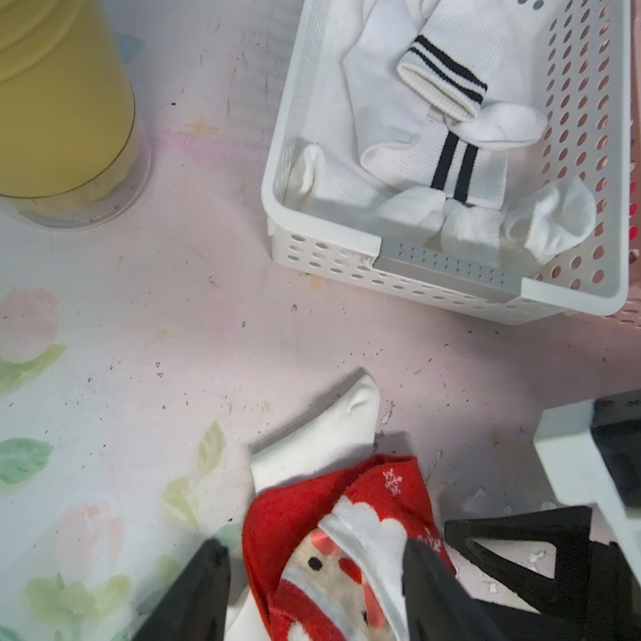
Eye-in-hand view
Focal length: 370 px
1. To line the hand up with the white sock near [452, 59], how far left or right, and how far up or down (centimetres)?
11.5 cm right, 14.0 cm up
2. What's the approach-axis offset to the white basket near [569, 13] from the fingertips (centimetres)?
32.2 cm
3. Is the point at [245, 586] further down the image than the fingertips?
yes
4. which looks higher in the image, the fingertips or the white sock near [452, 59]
the white sock near [452, 59]
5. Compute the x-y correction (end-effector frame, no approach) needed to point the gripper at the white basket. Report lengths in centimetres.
20.9 cm right, 17.0 cm up
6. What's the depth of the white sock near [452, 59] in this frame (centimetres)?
31.5 cm
